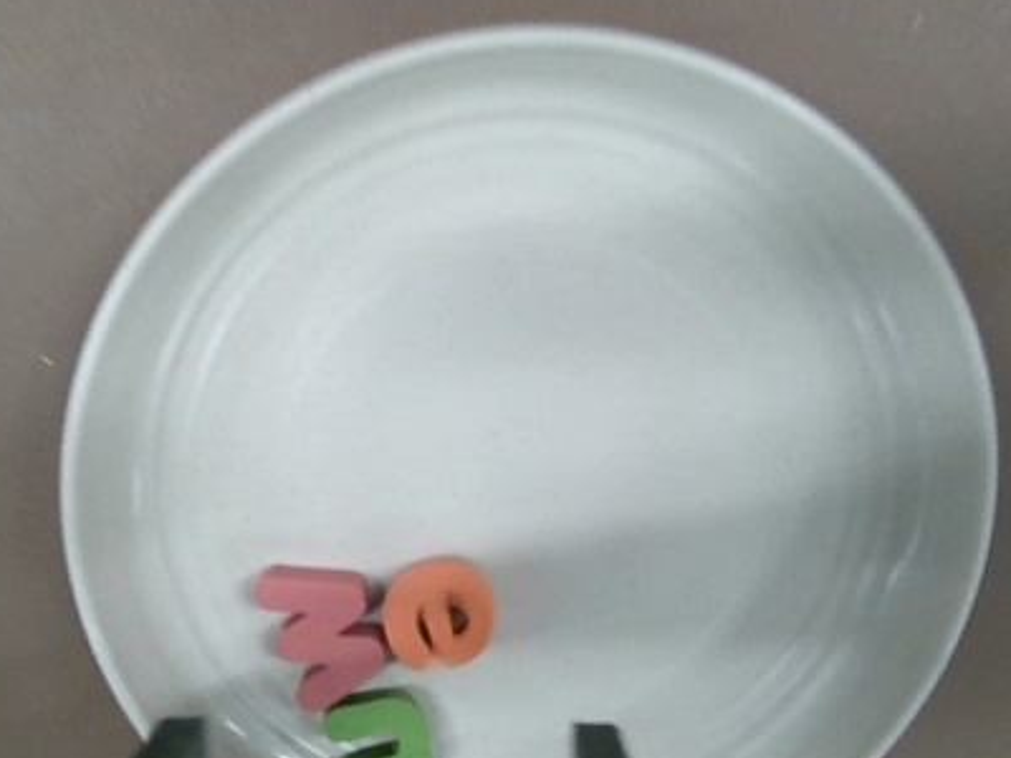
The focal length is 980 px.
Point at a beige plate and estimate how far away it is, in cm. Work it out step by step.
Location: (655, 362)
Opposite edges: (83, 617), (972, 321)
Apparent size = sqrt((972 - 83)^2 + (617 - 321)^2) = 937 px
True size ≈ 19.6 cm
Distance = focal length * true size / apparent size = 980 * 19.6 / 937 = 20.5 cm
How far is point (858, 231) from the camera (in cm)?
20.1
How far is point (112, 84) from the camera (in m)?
0.21
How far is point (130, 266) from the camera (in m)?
0.19
